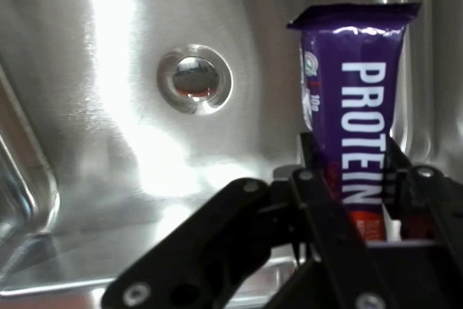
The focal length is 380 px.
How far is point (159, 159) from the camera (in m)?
0.38
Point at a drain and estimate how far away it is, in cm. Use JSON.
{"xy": [193, 69], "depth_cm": 34.9}
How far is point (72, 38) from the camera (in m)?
0.34
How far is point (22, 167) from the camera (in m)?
0.36
